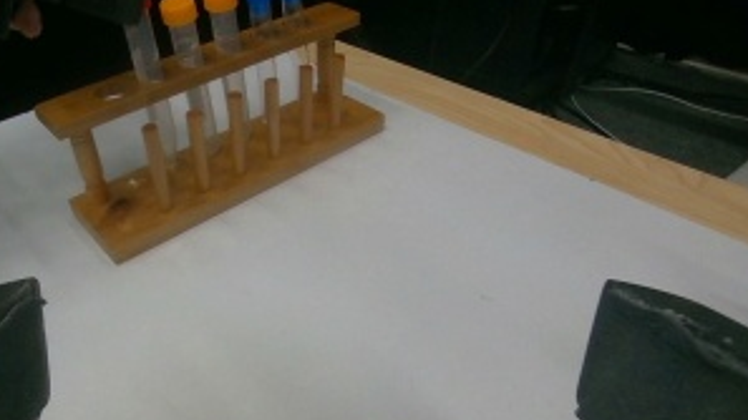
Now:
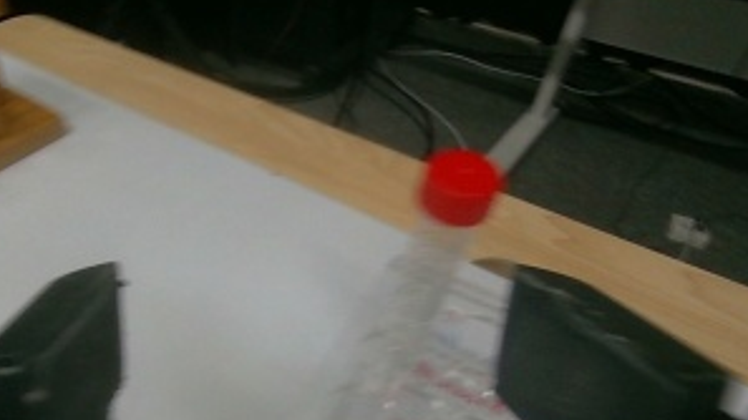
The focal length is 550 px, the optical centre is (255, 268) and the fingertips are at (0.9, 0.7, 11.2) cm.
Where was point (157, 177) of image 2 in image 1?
[476, 173]
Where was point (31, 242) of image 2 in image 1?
[377, 215]
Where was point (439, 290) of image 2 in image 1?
out of view
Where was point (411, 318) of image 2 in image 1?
out of view
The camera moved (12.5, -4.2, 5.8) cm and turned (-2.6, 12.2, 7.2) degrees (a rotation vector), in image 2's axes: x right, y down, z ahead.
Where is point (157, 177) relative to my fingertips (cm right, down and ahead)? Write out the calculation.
Match in image 1: (476, 173)
Lens distortion: small
With the camera's turn undone = (476, 173) rotated by (2.6, -12.2, -7.2) degrees = (336, 135)
Disparity in x = 336 - 157 = 179 px
Pixels from centre = 336 - 255 = 81 px
Depth = (focal length × move right - pixels from centre × move ahead) / disparity = (550 × 12.5 - 81 × 5.8) / 179 = (6875 - 469.8) / 179 = 6405.2 / 179 = 35.8 cm
Right of the camera = (x - centre x) × depth / focal length = (157 - 255) × 35.8 / 550 = -6.4 cm
Down from the camera = (y - centre y) × depth / focal length = (177 - 268) × 35.8 / 550 = -5.9 cm
Offset = (right, down, depth) - fingertips = (-6.4, -5.9, 35.8) - (0.9, 0.7, 11.2) = (-7.3, -6.6, 24.6) cm
If I closed now, would that point be between the fingertips? no
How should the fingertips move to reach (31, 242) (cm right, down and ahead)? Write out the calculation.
Match in image 1: (377, 215)
Lens distortion: small
With the camera's turn undone = (377, 215) rotated by (2.6, -12.2, -7.2) degrees = (250, 184)
Disparity in x = 250 - 31 = 219 px
Pixels from centre = 250 - 255 = -5 px
Depth = (focal length × move right - pixels from centre × move ahead) / disparity = (550 × 12.5 - (-5) × 5.8) / 219 = (6875 - (-29)) / 219 = 6904 / 219 = 31.5 cm
Right of the camera = (x - centre x) × depth / focal length = (31 - 255) × 31.5 / 550 = -12.8 cm
Down from the camera = (y - centre y) × depth / focal length = (242 - 268) × 31.5 / 550 = -1.5 cm
Offset = (right, down, depth) - fingertips = (-12.8, -1.5, 31.5) - (0.9, 0.7, 11.2) = (-13.7, -2.2, 20.3) cm
If I closed now, would that point be between the fingertips? no
